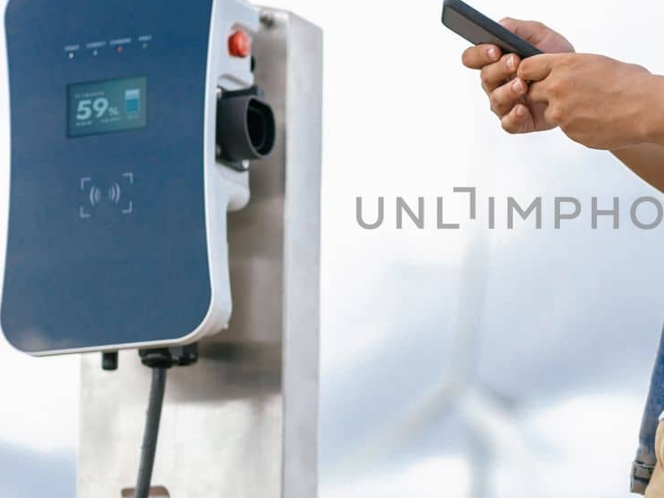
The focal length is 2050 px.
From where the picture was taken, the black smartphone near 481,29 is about 6.4 feet away.
